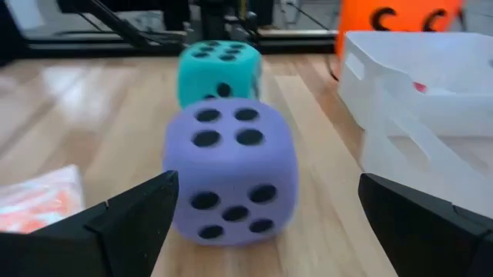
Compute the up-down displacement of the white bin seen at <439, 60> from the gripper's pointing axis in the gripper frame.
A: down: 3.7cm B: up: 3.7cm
B
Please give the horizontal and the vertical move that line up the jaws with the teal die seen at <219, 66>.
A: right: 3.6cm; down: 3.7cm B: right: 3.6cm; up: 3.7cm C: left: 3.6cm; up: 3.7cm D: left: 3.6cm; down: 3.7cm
C
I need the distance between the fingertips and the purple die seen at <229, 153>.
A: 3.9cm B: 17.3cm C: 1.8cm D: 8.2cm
A
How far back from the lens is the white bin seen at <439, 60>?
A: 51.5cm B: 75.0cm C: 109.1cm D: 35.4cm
D
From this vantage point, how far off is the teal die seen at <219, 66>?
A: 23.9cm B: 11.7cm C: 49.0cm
A
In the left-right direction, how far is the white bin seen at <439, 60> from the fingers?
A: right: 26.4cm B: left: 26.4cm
A
